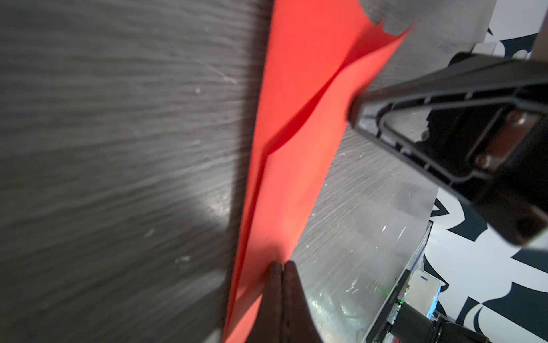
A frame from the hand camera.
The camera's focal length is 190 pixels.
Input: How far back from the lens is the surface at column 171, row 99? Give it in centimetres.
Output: It's 4.9 centimetres away.
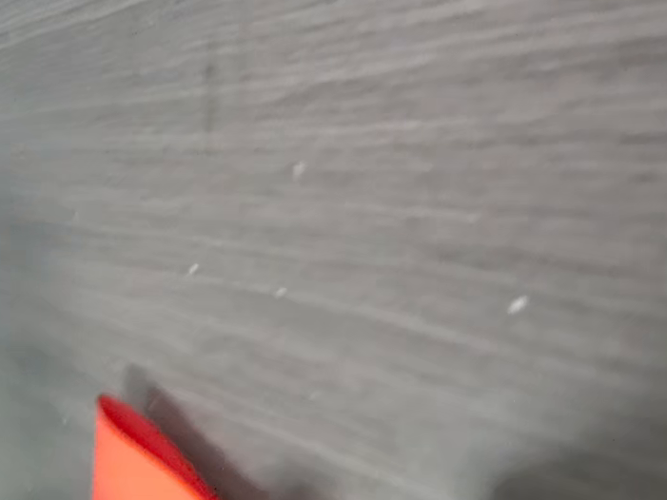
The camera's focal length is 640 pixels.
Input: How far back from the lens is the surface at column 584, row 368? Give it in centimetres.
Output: It's 8.2 centimetres away.
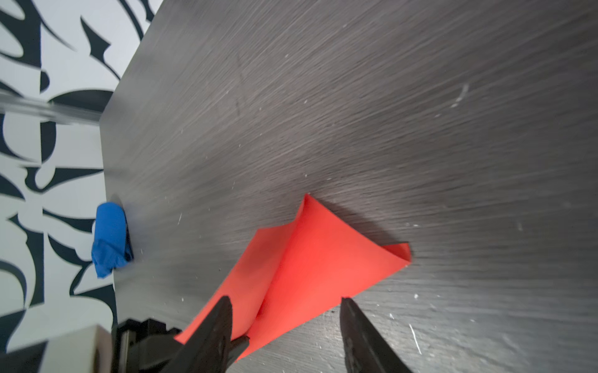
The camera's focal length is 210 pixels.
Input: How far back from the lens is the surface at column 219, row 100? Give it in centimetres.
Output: It's 24.9 centimetres away.
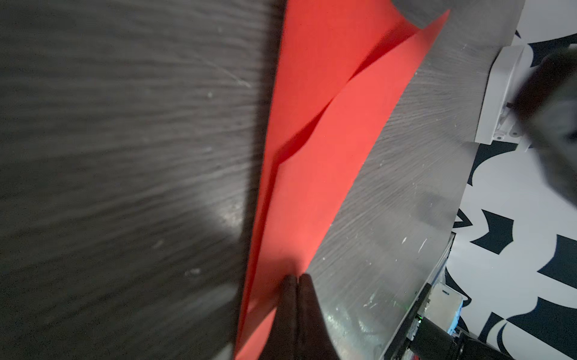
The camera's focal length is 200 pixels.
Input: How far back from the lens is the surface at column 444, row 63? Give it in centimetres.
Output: It's 16.1 centimetres away.
